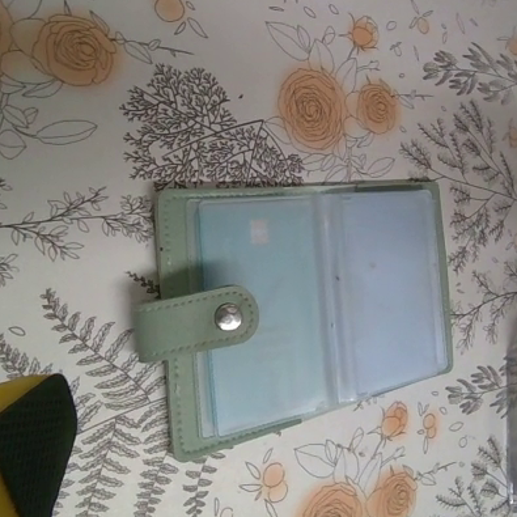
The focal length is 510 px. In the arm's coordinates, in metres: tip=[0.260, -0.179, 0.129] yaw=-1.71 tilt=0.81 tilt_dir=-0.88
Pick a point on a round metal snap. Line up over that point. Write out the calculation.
Round metal snap: pixel (228, 314)
Going straight down, the gripper lands at: (132, 336)
Offset right in the picture ≈ 0.035 m
Offset up in the picture ≈ 0.006 m
Picture right, in the arm's axes = (cos(yaw), sin(yaw)) = (cos(-1.71), sin(-1.71)) = (-0.139, -0.990)
Picture up, in the arm's axes = (-sin(yaw), cos(yaw)) = (0.990, -0.139)
Move = offset right × picture right + offset up × picture up = 0.035 × (-0.139, -0.990) + 0.006 × (0.990, -0.139) = (0.001, -0.035) m
Goal = tip + move = (0.260, -0.179) + (0.001, -0.035) = (0.261, -0.214) m
Distance to move = √(0.001² + (-0.035)²) = 0.035 m
Already lined up (within 0.02 m)? 0.035 ≥ 0.02, so no
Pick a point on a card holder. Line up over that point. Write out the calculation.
Card holder: pixel (329, 274)
Going straight down, the gripper lands at: (132, 336)
Offset right in the picture ≈ 0.089 m
Offset up in the picture ≈ 0.021 m
Picture right, in the arm's axes = (cos(yaw), sin(yaw)) = (cos(-1.71), sin(-1.71)) = (-0.139, -0.990)
Picture up, in the arm's axes = (-sin(yaw), cos(yaw)) = (0.990, -0.139)
Move = offset right × picture right + offset up × picture up = 0.089 × (-0.139, -0.990) + 0.021 × (0.990, -0.139) = (0.008, -0.091) m
Goal = tip + move = (0.260, -0.179) + (0.008, -0.091) = (0.268, -0.270) m
Distance to move = √(0.008² + (-0.091)²) = 0.091 m
Already lined up (within 0.02 m)? 0.091 ≥ 0.02, so no
